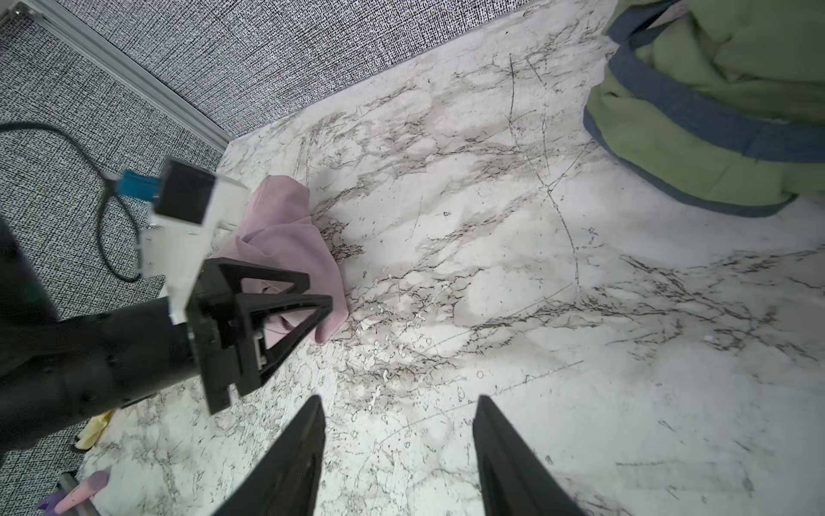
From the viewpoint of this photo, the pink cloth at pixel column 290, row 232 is 35.4 cm away.
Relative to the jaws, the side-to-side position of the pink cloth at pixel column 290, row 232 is 13.1 cm to the left.
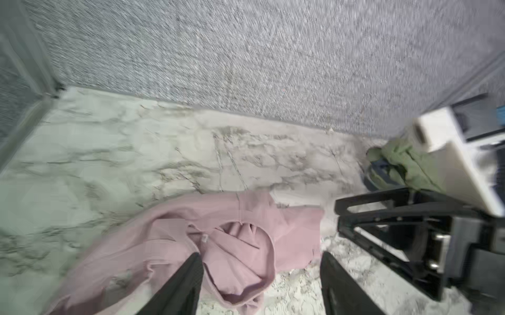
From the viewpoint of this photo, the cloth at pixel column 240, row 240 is 29.5 cm away.
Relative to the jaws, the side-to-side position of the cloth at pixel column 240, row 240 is 2.9 cm to the left.
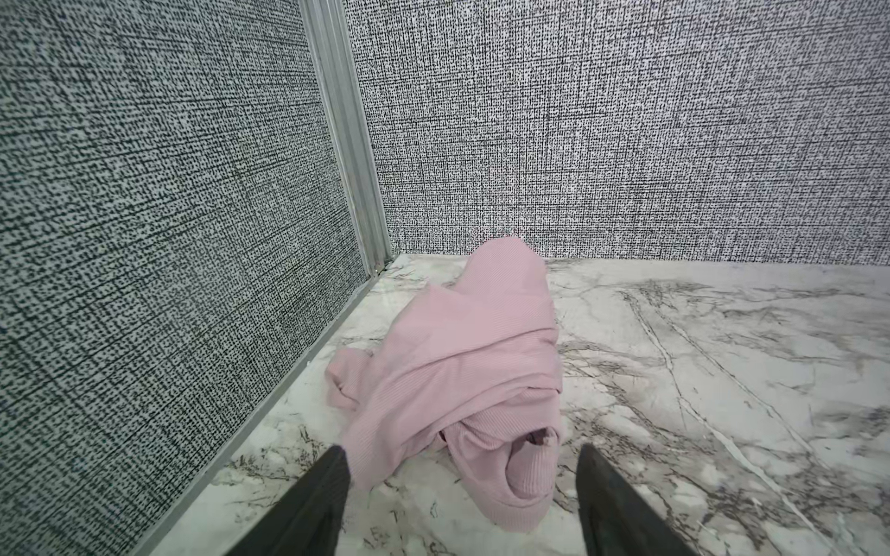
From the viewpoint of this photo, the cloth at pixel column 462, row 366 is 22.1 cm away.
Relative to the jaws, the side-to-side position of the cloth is 0.6 cm to the right.
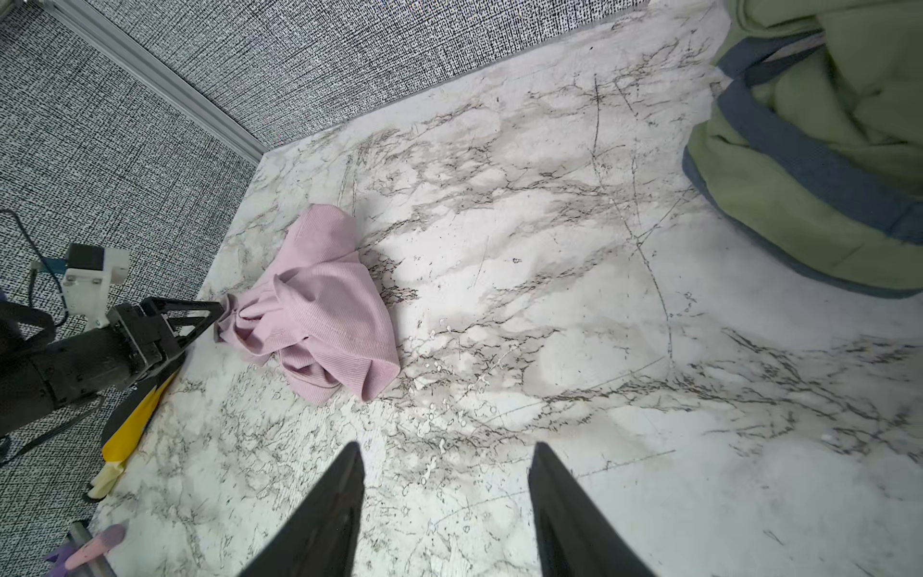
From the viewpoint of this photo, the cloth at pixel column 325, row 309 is 31.1 cm away.
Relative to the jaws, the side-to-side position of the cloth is 11.5 cm to the left.
